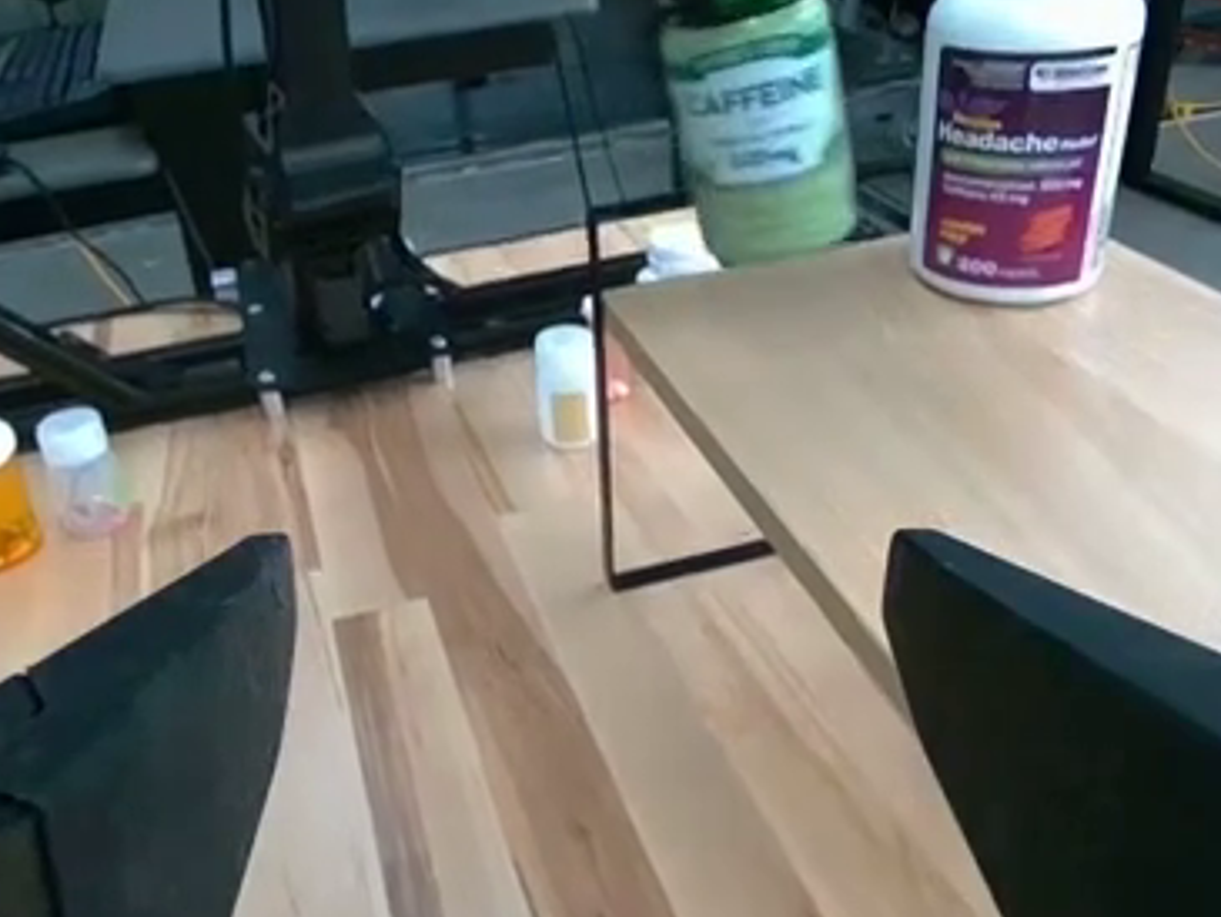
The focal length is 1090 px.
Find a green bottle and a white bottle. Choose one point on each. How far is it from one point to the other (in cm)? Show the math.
Green bottle: at (754, 51), depth ≈ 33.8 cm
White bottle: at (1035, 25), depth ≈ 34.0 cm
Gap in the image plane ≈ 9.0 cm
Depth gap = 34.0 - 33.8 = 0.2 cm
Distance = sqrt(gap in the image plane^2 + depth gap^2) = sqrt(9.0^2 + 0.2^2) = 9.0 cm
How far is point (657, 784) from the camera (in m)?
0.401
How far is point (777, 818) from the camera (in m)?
0.383
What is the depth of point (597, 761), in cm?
41.3
